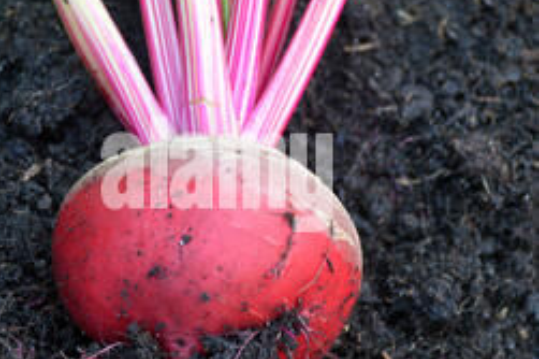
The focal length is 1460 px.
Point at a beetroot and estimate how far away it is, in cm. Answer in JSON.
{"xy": [207, 248], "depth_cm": 32.8}
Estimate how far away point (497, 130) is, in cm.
41.2
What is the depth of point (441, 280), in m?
0.38
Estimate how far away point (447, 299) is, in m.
0.38
